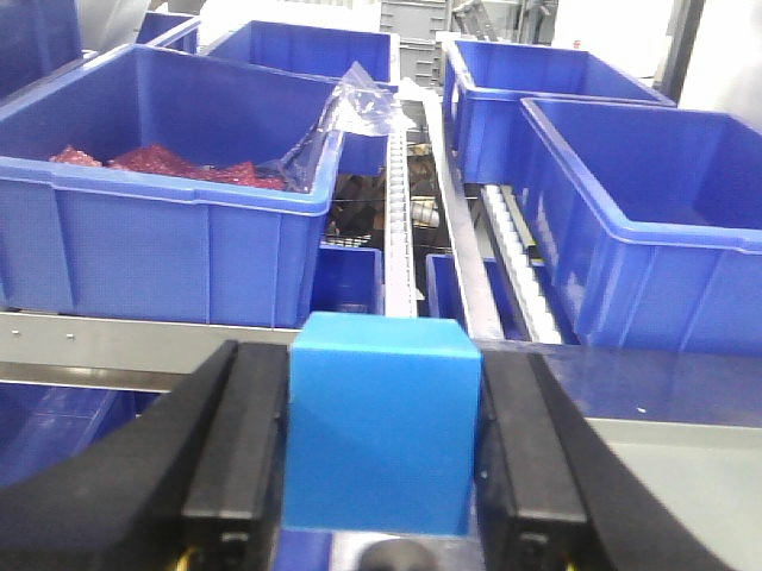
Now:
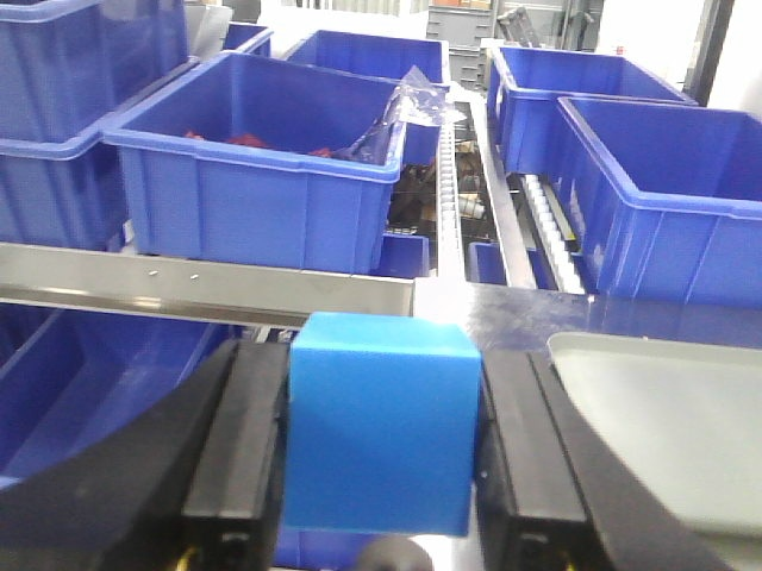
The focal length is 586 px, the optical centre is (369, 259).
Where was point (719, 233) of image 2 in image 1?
[724, 270]
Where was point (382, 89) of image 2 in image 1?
[321, 90]
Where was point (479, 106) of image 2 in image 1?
[433, 105]
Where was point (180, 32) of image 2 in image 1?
[71, 23]
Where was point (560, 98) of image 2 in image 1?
[523, 99]
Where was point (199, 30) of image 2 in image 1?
[109, 19]
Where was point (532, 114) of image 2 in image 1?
[493, 117]
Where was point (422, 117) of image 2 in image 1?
[363, 124]
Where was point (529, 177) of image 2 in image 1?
[489, 190]
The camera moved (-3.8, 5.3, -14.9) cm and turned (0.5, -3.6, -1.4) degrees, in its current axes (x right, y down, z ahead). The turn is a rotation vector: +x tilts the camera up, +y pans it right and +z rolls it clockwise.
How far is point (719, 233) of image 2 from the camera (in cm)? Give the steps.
Same point in image 1: (724, 270)
Lens distortion: small
Without the rotation = (724, 270) rotated by (-0.5, 3.6, 1.4) degrees = (776, 285)
Shift in x = 776 − 719 = 57 px
Pixels from centre = 776 − 369 = 407 px
Depth = (focal length × move right − pixels from centre × move ahead) / shift = (586 × (-3.8) − 407 × (-14.9)) / 57 = (-2226.8 − (-6064.3)) / 57 = 3837.5 / 57 = 67.3 cm
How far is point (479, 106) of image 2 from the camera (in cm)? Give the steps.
Same point in image 1: (433, 105)
Lens distortion: small
Without the rotation = (433, 105) rotated by (-0.5, 3.6, 1.4) degrees = (474, 111)
Shift in x = 474 − 479 = -5 px, too small to triangulate
Depth ≈ 142.5 cm
